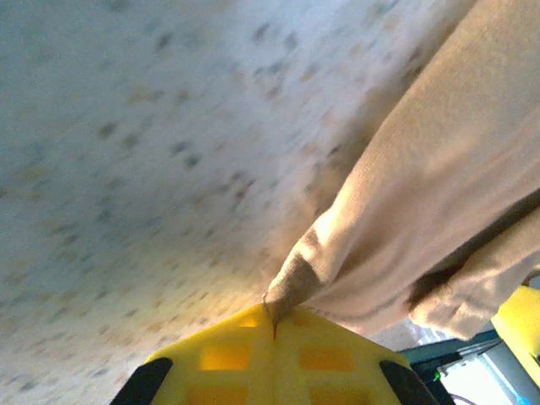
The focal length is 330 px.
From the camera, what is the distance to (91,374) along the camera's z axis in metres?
0.092

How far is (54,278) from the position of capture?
0.060 metres

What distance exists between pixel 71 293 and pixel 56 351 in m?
0.024

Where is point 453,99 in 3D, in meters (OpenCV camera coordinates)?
(0.036, -0.020, 0.064)

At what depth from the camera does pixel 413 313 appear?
0.143 meters

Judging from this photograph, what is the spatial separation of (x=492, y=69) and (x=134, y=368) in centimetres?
11.9

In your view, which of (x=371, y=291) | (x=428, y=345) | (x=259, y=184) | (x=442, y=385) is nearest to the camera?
(x=259, y=184)

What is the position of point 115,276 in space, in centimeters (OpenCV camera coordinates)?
(-3.1, 1.5, 6.6)

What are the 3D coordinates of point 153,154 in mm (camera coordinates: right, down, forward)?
(-17, -7, 49)

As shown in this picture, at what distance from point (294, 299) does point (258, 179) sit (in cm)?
4.2

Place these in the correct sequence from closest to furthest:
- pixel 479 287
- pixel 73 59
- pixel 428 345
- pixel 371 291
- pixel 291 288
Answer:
pixel 73 59, pixel 291 288, pixel 371 291, pixel 479 287, pixel 428 345

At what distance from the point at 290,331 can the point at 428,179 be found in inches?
1.90

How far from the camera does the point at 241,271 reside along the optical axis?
8.2 cm

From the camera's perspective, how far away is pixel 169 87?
0.043 meters

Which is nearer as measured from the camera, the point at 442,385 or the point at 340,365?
the point at 340,365

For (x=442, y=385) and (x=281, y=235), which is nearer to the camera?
(x=281, y=235)

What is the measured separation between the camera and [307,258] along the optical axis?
0.083 m

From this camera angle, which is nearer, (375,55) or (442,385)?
(375,55)

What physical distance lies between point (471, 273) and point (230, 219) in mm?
109

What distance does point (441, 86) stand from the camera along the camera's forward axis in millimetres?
61

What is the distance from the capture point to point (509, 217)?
0.123m

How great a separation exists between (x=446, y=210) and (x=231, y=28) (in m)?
0.079

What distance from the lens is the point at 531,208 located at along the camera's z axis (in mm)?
125
